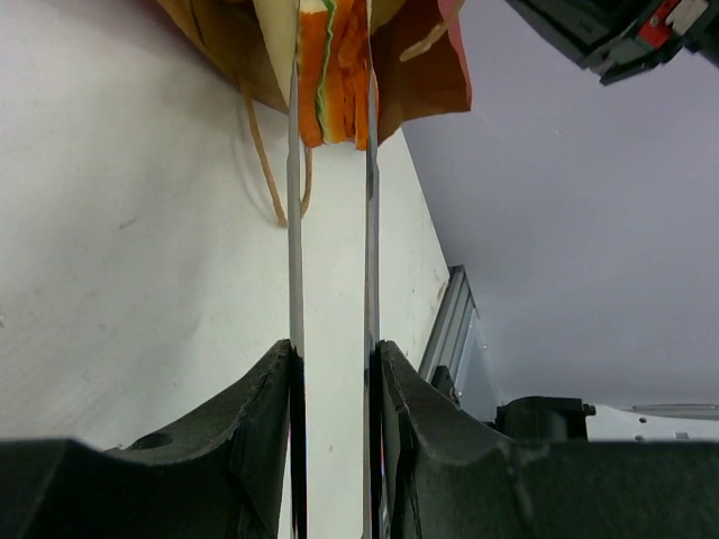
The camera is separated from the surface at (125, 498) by 1.6 inches.
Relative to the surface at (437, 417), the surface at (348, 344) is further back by 10.5 inches.
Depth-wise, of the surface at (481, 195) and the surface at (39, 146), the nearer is the surface at (39, 146).
